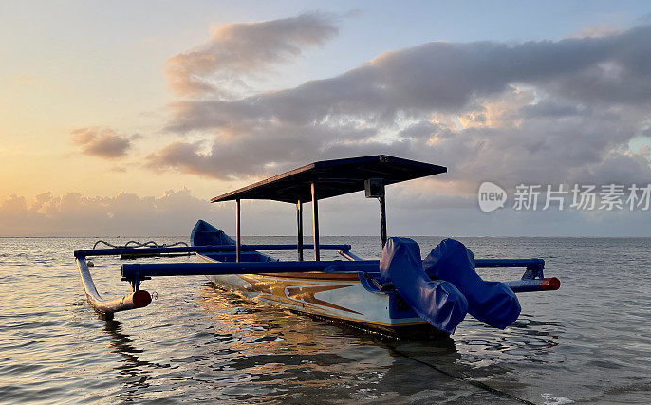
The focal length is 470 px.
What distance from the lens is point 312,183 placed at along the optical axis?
1078cm

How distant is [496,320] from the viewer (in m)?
7.07

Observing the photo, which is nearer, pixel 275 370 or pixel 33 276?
pixel 275 370

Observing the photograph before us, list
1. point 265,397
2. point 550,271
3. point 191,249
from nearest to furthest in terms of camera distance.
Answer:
point 265,397
point 191,249
point 550,271

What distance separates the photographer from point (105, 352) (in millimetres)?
8086

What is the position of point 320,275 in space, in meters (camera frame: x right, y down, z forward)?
(-0.11, 1.48, 9.60)

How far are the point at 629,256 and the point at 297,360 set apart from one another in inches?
2386

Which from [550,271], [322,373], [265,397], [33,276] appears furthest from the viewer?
[550,271]

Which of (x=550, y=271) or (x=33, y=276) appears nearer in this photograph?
(x=33, y=276)

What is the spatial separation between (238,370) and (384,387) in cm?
222

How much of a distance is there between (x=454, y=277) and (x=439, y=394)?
228 cm

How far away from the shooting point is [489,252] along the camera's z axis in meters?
71.7

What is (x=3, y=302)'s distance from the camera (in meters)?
14.9

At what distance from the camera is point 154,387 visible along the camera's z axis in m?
6.00

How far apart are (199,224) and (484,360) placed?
21466 mm

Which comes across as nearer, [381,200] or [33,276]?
[381,200]

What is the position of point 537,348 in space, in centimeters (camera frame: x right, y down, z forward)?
(361, 249, 821)

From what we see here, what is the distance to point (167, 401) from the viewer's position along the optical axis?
17.7 ft

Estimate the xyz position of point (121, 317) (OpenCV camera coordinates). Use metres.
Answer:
(-5.04, 2.84, 11.55)

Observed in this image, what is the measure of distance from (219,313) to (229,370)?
5915 millimetres

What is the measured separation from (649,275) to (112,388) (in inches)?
1216

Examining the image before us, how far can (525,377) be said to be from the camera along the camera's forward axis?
20.9 feet

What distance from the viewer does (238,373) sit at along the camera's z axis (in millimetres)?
6665
